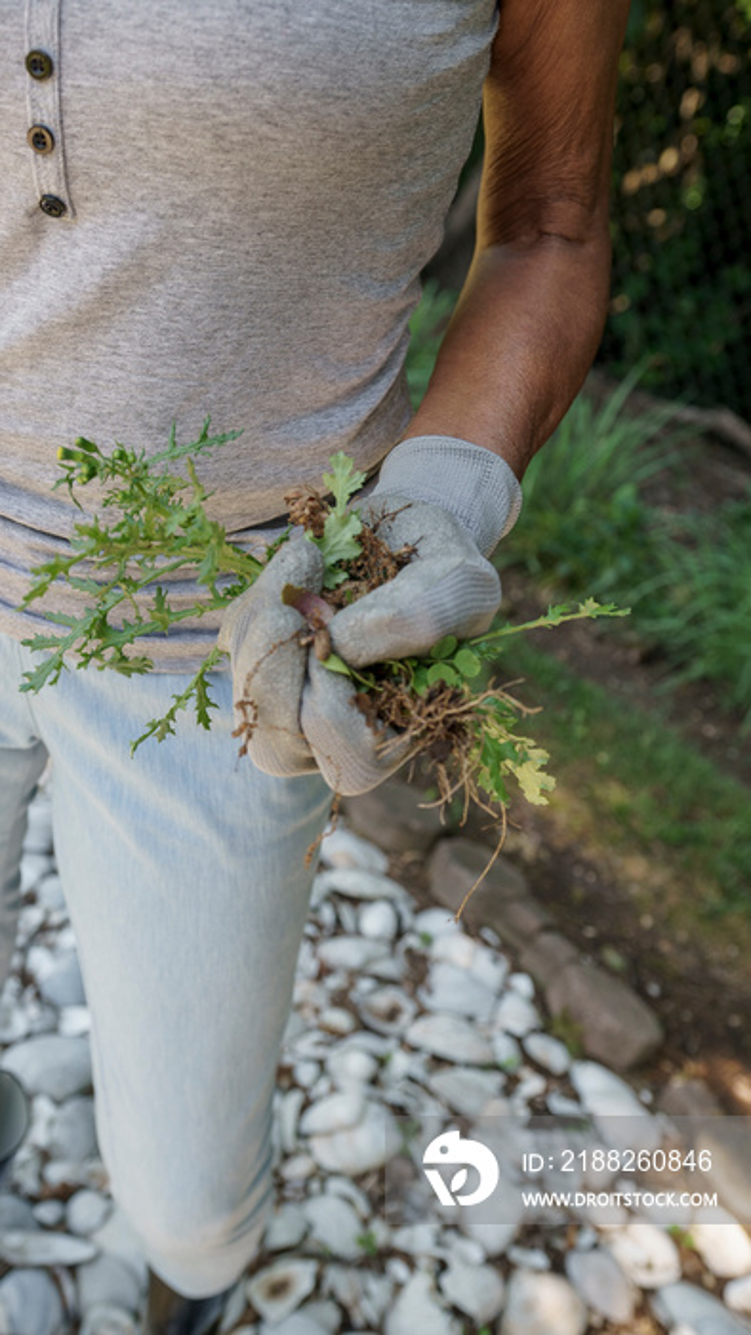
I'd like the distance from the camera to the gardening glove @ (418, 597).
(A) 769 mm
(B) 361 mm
(A) 769 mm
